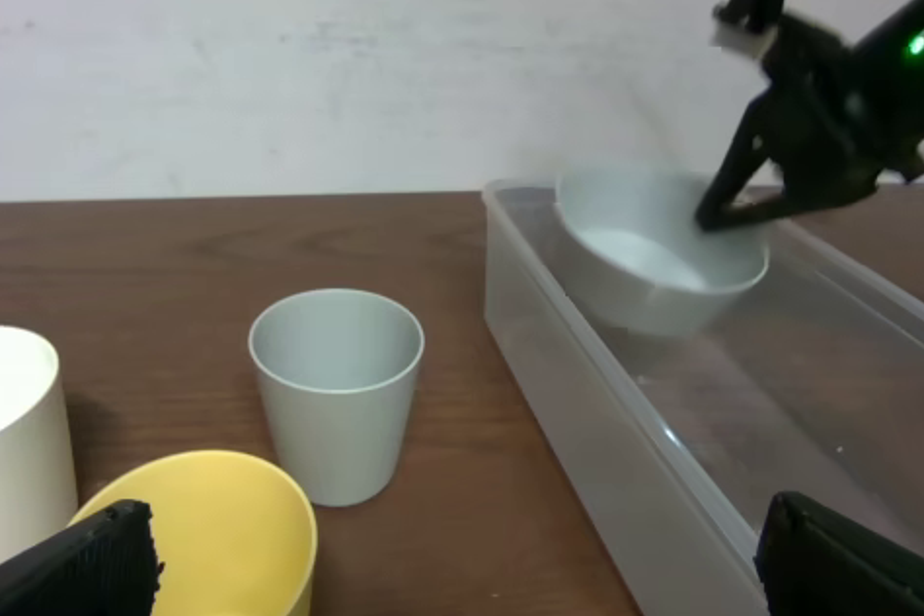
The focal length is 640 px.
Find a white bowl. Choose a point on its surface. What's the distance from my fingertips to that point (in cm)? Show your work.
Where the fingertips would meet: at (438, 529), depth ≈ 9.5 cm
White bowl: at (667, 256), depth ≈ 41.7 cm
Forward = object depth - fingertip depth = 41.7 - 9.5 = 32.2 cm
Right of the fingertips ≈ 14.8 cm
Down from the fingertips ≈ -6.6 cm
Total distance = √(forward² + right² + down²) = √(32.2² + 14.8² + (-6.6)²) = 36.0 cm
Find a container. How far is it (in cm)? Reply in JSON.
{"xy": [827, 400], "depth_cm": 36.3}
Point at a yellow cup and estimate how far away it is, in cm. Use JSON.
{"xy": [234, 535], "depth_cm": 23.4}
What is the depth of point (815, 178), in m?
0.31
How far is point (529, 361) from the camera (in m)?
0.36
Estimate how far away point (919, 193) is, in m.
0.74
